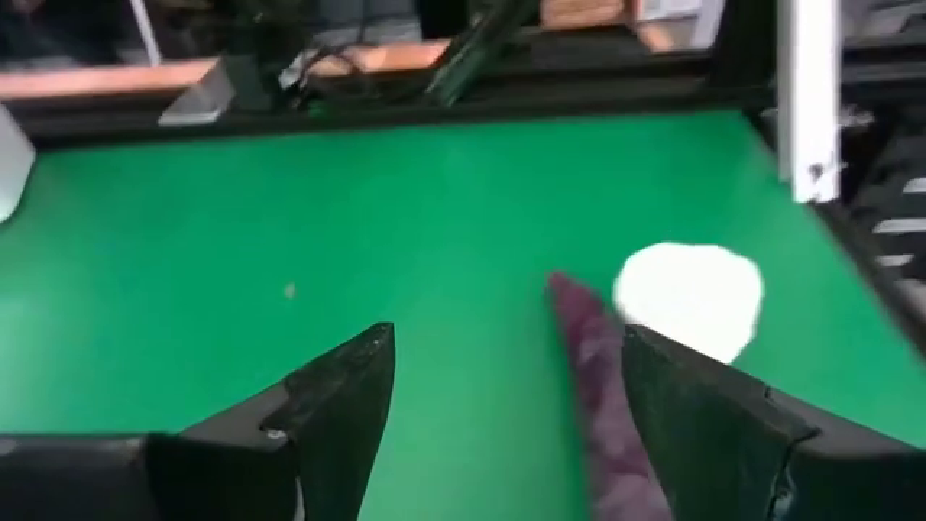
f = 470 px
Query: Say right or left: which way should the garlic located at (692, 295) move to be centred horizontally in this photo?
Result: Left
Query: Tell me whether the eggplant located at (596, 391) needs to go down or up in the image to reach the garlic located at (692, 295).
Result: Up
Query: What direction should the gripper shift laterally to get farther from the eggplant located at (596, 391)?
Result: Left
